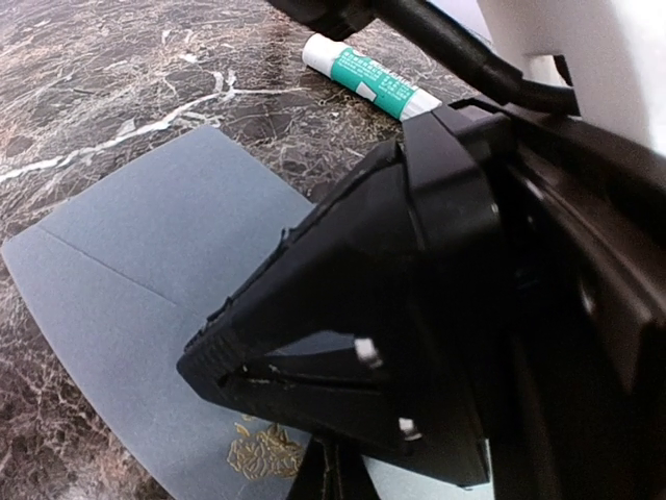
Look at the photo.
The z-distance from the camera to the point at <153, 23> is 208 mm.
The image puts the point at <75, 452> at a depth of 75 mm.
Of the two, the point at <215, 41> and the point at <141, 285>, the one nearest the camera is the point at <141, 285>.
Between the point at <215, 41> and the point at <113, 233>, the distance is 164 mm.
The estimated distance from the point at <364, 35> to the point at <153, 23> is 172 mm.
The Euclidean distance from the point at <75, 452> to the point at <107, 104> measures 160 mm.
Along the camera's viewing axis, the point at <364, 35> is 266 mm out.
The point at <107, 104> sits 151 mm from the camera.
